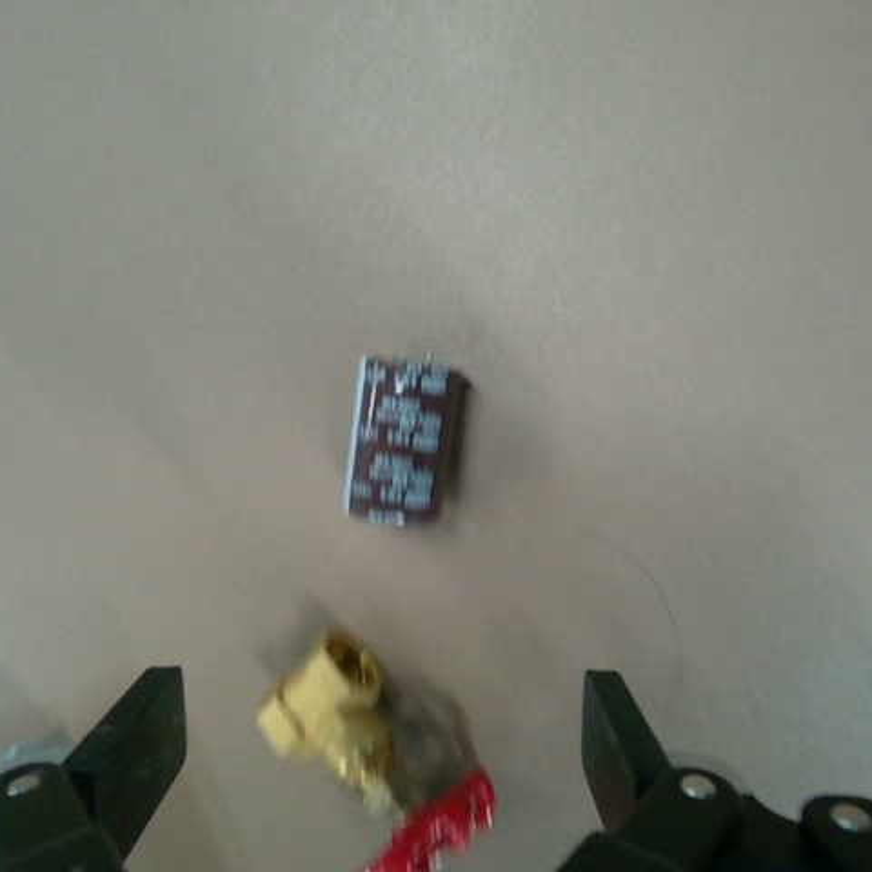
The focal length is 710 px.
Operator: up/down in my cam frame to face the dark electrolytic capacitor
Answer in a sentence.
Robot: Nudge it up.
